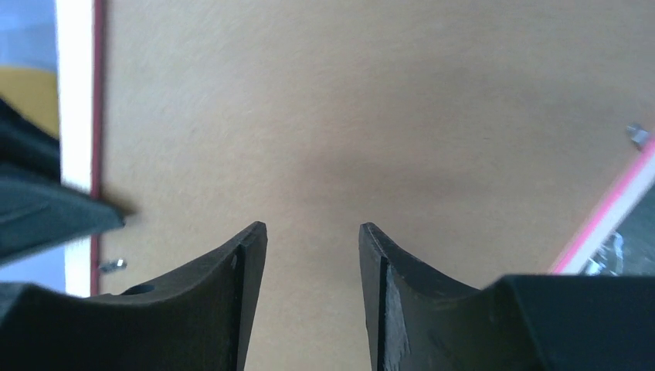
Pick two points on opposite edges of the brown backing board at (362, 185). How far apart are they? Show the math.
Actual size ≈ 31.6 cm
Endpoints: (103, 185), (609, 185)
Size in the image = 609 - 103 = 506 px
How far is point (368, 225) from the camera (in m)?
0.137
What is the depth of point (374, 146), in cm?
19.5
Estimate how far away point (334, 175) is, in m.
0.199
